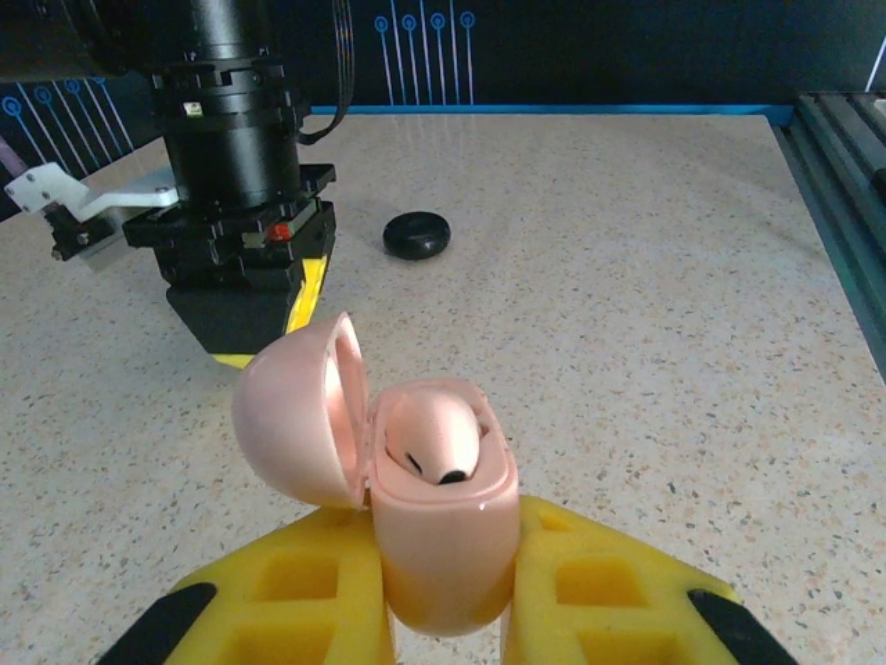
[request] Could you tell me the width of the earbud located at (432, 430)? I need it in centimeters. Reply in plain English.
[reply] Side to side, the width of the earbud located at (432, 430) is about 1.3 centimeters.
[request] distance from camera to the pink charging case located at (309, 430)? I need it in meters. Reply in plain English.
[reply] The camera sees the pink charging case located at (309, 430) at a depth of 0.064 meters.
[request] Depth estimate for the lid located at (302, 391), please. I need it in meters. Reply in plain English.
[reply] Along the camera's viewing axis, the lid located at (302, 391) is 0.066 meters out.
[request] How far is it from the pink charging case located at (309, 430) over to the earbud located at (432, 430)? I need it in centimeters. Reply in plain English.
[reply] The distance separating the pink charging case located at (309, 430) and the earbud located at (432, 430) is roughly 1.5 centimeters.
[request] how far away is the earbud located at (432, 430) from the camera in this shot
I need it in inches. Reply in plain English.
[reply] The estimated depth of the earbud located at (432, 430) from the camera is 2.7 inches.
